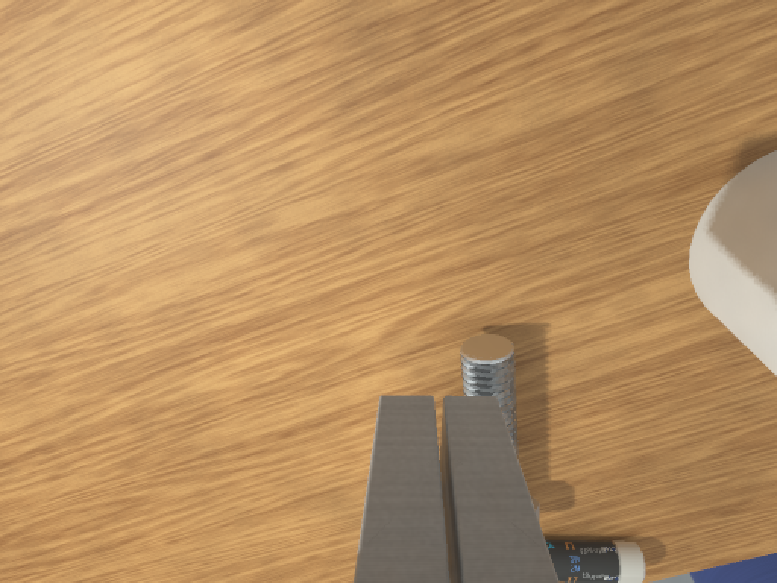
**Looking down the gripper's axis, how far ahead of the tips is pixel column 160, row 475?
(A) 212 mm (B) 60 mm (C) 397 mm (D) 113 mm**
(D)

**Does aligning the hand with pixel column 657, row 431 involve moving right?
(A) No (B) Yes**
(B)

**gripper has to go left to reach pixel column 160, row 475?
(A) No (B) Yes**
(B)

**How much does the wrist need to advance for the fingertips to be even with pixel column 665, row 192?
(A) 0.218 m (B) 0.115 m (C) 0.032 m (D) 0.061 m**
(B)

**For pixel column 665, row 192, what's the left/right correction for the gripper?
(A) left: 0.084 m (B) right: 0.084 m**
(B)

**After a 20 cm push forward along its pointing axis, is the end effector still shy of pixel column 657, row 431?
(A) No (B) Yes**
(A)

